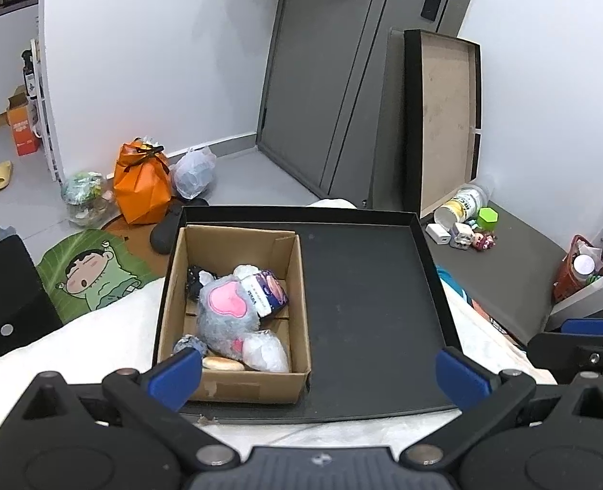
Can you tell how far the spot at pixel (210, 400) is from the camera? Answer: Approx. 36.8 cm.
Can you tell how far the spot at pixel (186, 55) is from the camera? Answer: Approx. 115.9 cm.
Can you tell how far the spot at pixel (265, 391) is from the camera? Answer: Approx. 35.3 cm.
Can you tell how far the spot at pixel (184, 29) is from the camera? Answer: Approx. 107.3 cm.
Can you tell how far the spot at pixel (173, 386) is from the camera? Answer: Approx. 10.6 cm.
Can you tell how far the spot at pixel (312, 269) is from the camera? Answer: Approx. 55.4 cm.
